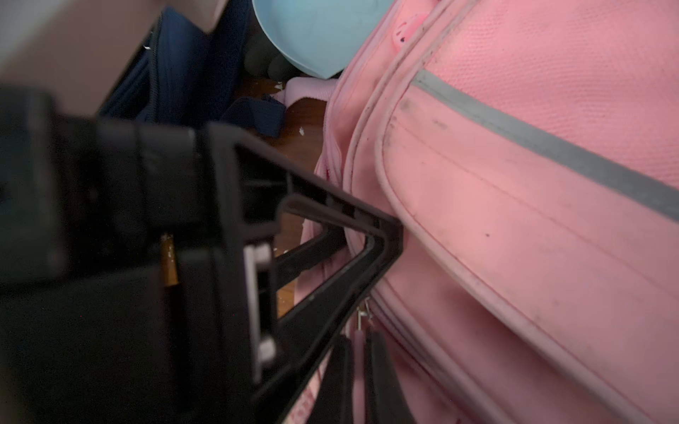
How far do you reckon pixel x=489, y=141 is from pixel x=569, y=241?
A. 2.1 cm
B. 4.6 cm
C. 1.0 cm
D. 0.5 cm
B.
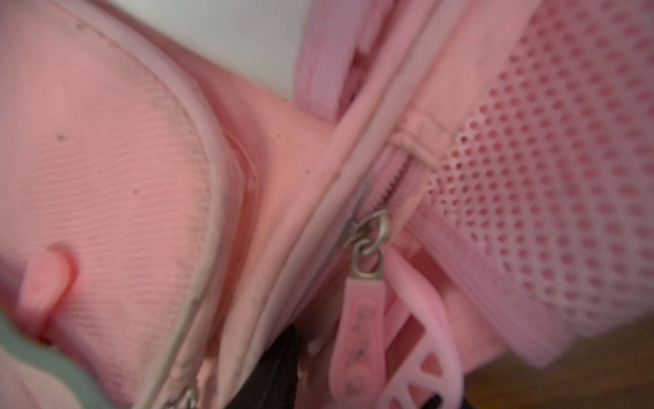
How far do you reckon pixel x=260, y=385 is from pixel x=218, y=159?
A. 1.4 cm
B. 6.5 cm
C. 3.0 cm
B.
